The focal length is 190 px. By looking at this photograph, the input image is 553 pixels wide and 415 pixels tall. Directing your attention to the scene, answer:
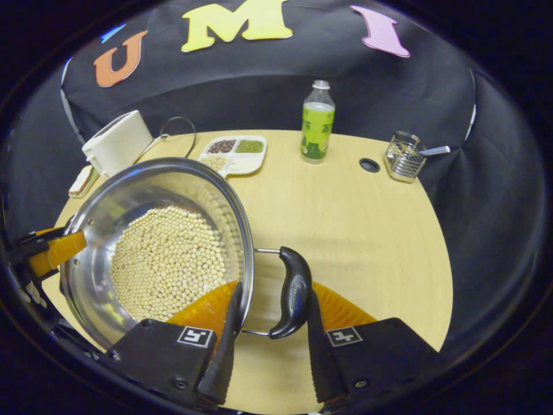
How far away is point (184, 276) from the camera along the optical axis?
180 mm

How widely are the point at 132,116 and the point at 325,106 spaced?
1.805ft

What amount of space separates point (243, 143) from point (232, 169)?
113mm

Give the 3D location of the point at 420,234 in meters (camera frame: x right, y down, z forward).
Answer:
(0.298, 0.060, 0.292)

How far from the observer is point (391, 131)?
1.785 ft

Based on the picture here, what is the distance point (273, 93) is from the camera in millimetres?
487

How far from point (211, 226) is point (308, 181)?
241 mm

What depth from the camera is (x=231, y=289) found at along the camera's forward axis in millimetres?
124

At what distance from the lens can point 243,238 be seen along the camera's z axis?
0.135 meters

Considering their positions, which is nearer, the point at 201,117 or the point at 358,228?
the point at 358,228

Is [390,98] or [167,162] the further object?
[390,98]

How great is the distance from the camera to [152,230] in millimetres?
211

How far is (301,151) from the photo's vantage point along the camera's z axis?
41.4cm

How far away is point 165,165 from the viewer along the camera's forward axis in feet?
0.615

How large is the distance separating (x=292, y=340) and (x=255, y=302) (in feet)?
0.283

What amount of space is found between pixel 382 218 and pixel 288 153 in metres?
0.279

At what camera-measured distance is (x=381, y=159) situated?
1.447 ft

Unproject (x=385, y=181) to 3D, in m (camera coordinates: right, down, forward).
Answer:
(0.261, -0.071, 0.384)

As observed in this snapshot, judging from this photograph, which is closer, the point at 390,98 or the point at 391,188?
the point at 391,188

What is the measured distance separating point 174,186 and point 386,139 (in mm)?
722

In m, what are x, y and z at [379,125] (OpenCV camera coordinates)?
(0.380, -0.341, 0.541)

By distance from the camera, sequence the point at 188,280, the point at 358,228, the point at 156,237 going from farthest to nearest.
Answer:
1. the point at 358,228
2. the point at 156,237
3. the point at 188,280

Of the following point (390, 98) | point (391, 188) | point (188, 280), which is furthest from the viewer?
point (390, 98)
